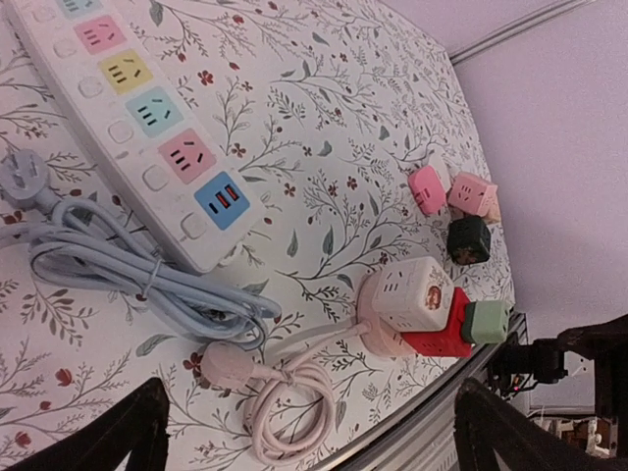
required lateral move for the green cube at 486,320 - right
the plug left-right relation to gripper - left
lateral gap from the jaws to the red cube at 437,339 - 0.125 m right
forward reach from the gripper tips to the plug - 0.088 m
